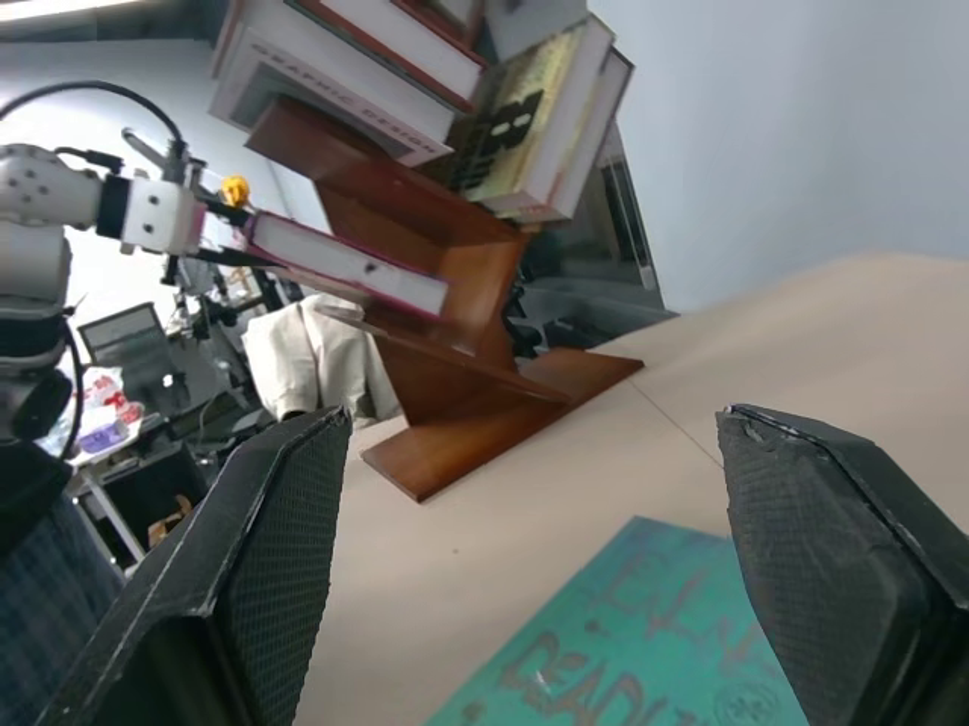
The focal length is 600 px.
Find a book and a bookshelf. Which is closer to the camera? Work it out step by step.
Book: pixel (330, 263), depth ≈ 46.0 cm
Bookshelf: pixel (473, 248), depth ≈ 65.1 cm
Comparison: 46.0 < 65.1
Answer: book
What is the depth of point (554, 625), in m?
0.314
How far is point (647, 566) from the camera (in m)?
0.330
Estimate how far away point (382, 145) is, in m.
0.486
